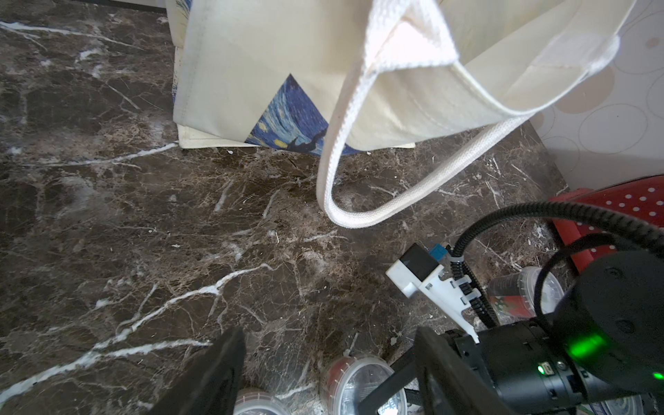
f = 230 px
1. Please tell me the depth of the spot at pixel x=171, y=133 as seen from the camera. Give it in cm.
About 27.7 centimeters
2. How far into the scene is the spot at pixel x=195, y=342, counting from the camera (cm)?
About 21.8 centimeters
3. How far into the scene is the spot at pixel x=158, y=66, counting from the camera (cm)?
About 29.9 centimeters
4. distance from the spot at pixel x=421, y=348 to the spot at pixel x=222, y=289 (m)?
About 0.211 meters
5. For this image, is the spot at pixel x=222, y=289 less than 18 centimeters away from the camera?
No
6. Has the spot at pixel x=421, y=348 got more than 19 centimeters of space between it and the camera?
No
